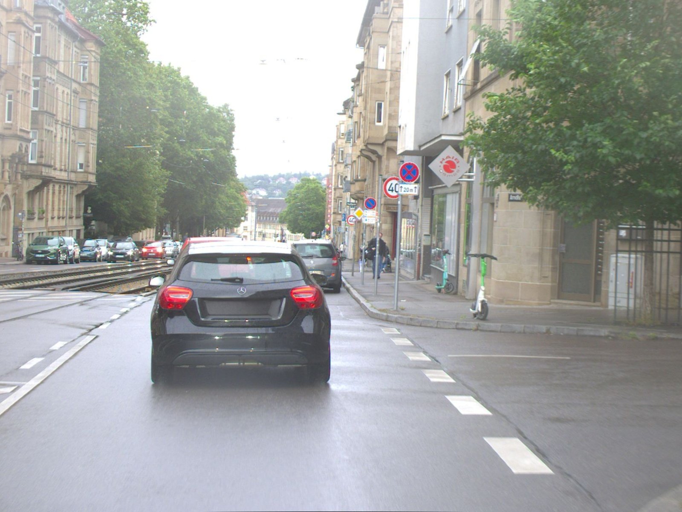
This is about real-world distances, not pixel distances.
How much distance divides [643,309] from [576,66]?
4482mm

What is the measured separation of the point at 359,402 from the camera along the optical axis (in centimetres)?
1275

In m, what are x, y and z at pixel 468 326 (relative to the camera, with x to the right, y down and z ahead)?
(2.17, 1.19, 24.82)

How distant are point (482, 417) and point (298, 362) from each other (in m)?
2.45

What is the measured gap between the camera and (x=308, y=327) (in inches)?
536

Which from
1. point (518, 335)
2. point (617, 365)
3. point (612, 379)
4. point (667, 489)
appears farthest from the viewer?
point (518, 335)

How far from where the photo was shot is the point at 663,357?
1806 centimetres

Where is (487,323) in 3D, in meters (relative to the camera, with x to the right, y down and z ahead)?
(2.45, 1.11, 24.52)

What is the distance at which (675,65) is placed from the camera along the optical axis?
22.1 meters

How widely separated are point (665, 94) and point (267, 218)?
1078 cm

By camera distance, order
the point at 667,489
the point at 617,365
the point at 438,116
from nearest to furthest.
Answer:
the point at 667,489, the point at 617,365, the point at 438,116

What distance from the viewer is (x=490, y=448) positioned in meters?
10.0

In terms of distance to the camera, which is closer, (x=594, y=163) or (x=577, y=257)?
(x=594, y=163)

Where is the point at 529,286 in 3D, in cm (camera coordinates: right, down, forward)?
(411, 67, 3190)

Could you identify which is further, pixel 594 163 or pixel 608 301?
pixel 608 301

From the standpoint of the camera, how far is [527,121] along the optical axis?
24.1 metres

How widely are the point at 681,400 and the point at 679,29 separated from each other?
15032mm

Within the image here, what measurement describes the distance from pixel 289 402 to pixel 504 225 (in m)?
22.0

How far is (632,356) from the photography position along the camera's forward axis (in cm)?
1813

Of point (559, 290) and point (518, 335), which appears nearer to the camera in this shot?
point (518, 335)

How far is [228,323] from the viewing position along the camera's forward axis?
44.6ft

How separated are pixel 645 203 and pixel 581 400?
1117 cm

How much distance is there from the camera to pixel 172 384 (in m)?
13.7
